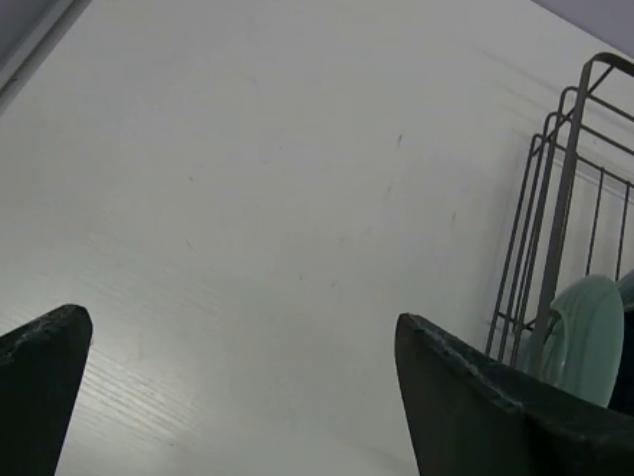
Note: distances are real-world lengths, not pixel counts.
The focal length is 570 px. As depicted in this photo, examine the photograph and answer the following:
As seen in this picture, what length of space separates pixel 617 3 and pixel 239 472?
0.618 m

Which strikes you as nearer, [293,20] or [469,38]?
[293,20]

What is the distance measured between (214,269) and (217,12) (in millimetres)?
246

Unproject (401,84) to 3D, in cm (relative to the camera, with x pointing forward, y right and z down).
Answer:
(55.1, 7.9, -14.6)

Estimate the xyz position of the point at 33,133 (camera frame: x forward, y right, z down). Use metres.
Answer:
(0.415, -0.217, -0.081)

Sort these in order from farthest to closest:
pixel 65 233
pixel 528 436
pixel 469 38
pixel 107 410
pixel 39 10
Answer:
pixel 469 38 > pixel 39 10 > pixel 65 233 > pixel 107 410 > pixel 528 436

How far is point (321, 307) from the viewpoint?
44.0 cm

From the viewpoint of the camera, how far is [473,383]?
9.6cm

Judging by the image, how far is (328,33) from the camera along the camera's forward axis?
546mm

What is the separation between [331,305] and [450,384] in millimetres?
338

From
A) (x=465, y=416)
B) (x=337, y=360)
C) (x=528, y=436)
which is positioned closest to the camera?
(x=528, y=436)

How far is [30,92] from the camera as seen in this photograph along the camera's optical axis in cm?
42.7

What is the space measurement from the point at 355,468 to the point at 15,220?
30.3cm

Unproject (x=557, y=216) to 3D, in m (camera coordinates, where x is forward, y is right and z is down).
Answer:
(0.424, 0.172, -0.015)

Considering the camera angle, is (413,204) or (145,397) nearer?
(145,397)

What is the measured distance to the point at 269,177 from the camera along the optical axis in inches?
18.40

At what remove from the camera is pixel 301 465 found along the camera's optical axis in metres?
0.391

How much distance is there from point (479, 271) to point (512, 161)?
0.411ft

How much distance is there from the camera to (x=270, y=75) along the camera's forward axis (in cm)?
50.6

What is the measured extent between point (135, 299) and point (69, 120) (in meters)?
0.155

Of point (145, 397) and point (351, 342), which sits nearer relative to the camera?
point (145, 397)

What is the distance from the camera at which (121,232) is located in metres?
0.410

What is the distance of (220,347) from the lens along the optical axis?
403 millimetres
